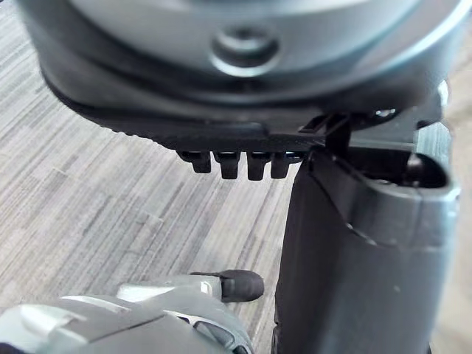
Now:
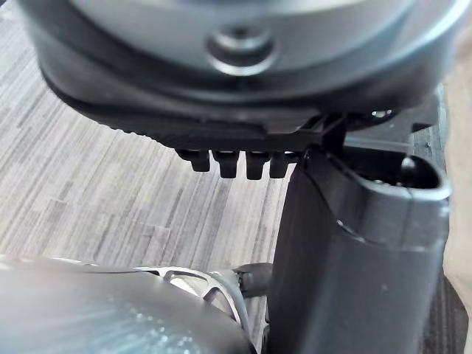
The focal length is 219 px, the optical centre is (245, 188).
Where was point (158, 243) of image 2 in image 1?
[148, 231]
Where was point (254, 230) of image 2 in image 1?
[243, 237]
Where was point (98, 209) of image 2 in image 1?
[97, 187]
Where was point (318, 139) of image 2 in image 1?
on the gripper
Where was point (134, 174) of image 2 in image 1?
[139, 160]
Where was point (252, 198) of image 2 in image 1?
[248, 206]
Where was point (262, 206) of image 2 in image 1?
[256, 216]
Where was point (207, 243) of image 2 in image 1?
[196, 240]
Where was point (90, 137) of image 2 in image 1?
hidden
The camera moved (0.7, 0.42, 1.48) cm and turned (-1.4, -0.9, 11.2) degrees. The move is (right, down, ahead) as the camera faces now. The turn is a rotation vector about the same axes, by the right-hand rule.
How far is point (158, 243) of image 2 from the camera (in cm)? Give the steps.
Same point in image 1: (148, 231)
Lens distortion: small
Corrected for the turn = (148, 231) rotated by (1.4, 0.9, -11.2) degrees = (162, 243)
Parallax in x = 162 - 158 = 4 px, too small to triangulate
Depth: about 54.3 cm
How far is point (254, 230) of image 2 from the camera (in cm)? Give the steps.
Same point in image 1: (243, 237)
Lens distortion: small
Corrected for the turn = (243, 237) rotated by (1.4, 0.9, -11.2) degrees = (255, 231)
Parallax in x = 255 - 254 = 1 px, too small to triangulate
Depth: about 56.2 cm
